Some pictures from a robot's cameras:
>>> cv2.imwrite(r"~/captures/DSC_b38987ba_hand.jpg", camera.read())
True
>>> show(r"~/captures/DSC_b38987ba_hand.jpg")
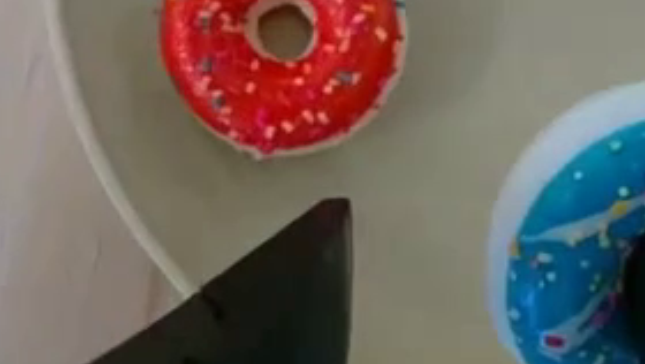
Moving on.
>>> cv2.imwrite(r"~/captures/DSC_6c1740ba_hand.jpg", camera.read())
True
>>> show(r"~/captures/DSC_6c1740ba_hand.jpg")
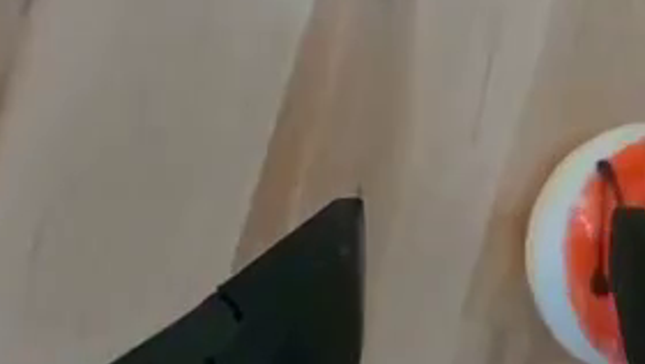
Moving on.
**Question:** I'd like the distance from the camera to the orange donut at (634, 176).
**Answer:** 0.137 m

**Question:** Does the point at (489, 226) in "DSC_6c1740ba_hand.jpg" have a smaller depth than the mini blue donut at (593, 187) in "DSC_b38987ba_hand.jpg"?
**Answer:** no

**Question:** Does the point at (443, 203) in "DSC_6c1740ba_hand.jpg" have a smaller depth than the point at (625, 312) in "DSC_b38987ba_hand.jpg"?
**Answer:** no

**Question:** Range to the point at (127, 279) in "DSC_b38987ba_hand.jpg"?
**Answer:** 0.174 m

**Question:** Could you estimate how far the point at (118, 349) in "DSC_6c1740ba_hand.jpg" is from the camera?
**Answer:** 0.147 m

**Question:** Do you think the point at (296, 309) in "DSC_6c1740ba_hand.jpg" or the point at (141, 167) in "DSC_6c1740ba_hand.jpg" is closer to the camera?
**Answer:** the point at (296, 309) in "DSC_6c1740ba_hand.jpg"

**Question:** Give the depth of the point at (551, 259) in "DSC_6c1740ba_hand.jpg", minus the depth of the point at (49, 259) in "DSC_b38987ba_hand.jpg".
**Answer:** -0.036 m

